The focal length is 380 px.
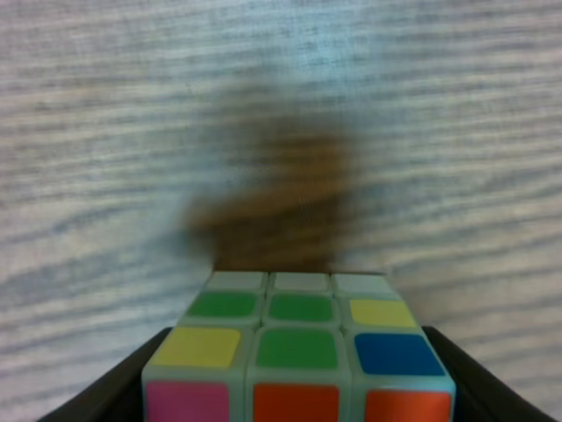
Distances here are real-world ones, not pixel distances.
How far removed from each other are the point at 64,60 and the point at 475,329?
152 millimetres

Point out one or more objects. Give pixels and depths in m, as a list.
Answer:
- cube (297, 345): 0.075 m

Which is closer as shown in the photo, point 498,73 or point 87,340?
point 498,73

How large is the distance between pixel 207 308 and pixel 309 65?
0.237 ft

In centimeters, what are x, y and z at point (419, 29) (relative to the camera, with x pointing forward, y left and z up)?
(10.6, -4.0, 5.2)

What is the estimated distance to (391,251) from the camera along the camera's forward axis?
0.119m

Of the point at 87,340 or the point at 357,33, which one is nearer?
the point at 357,33

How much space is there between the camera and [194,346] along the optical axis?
7.3 cm

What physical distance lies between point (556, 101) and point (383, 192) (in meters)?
0.057

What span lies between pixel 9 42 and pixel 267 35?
74mm

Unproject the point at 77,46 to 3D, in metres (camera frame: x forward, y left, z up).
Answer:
(0.110, 0.058, 0.047)

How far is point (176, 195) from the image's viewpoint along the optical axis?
0.385 ft

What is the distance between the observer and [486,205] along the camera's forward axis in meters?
0.115

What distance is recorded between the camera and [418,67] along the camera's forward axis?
0.108m

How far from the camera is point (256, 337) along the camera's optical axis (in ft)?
0.254

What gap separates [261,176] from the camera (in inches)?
4.55

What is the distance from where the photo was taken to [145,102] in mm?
112
